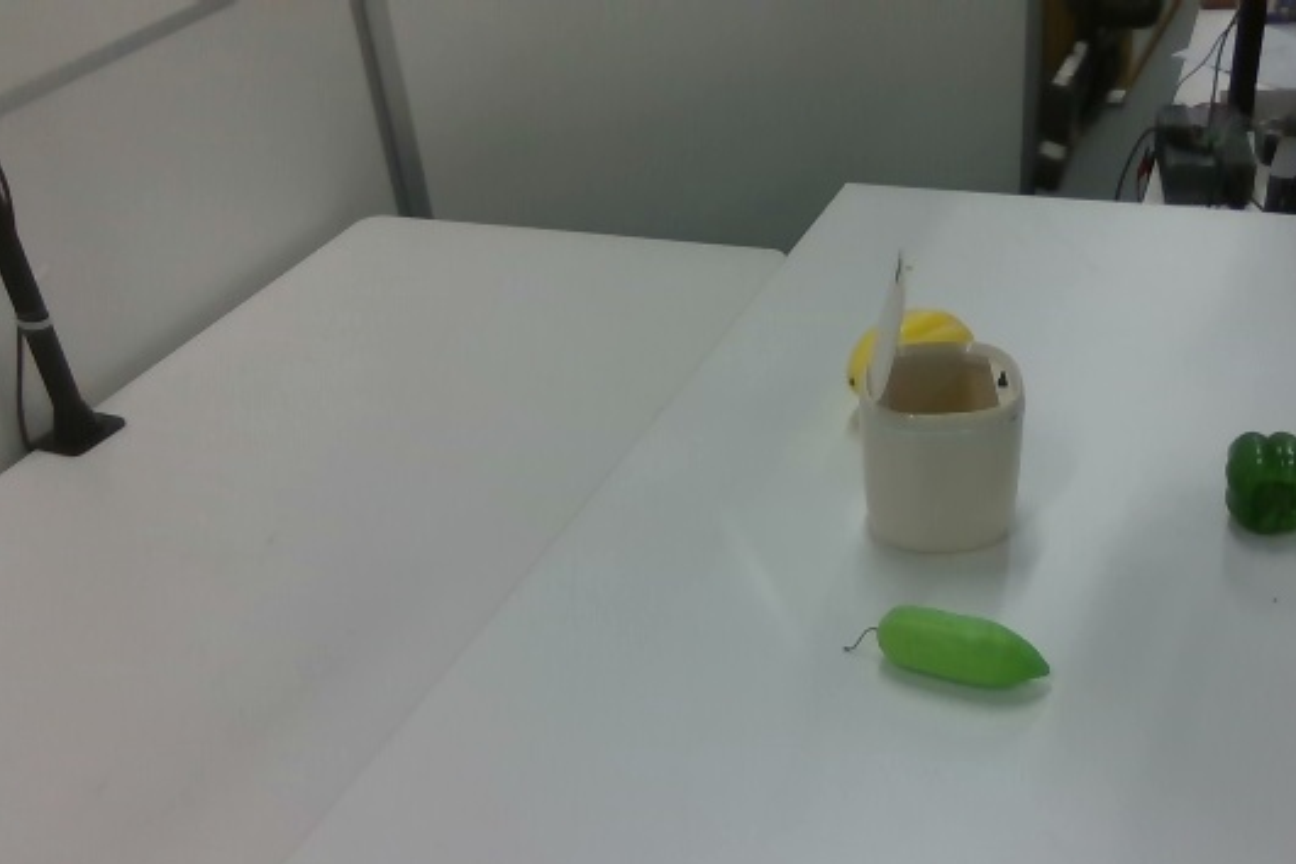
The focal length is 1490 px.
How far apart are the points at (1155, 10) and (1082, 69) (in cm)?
6.0
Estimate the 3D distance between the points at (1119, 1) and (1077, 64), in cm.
4.7
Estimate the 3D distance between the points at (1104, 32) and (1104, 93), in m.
0.058
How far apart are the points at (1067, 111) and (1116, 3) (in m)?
0.075
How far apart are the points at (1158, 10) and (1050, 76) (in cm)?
8.5
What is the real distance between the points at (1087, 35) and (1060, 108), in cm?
5.0
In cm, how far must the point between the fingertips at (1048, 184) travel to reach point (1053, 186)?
1.0
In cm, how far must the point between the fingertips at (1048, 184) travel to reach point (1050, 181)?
1.6
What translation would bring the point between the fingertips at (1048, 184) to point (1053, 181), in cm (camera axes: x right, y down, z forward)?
0.0, 0.3, -1.7
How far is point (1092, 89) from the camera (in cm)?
105.5
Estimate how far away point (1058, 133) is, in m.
1.067
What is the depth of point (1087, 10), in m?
1.013
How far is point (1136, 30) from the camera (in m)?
1.018
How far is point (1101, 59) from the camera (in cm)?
104.2
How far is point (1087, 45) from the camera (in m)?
1.025
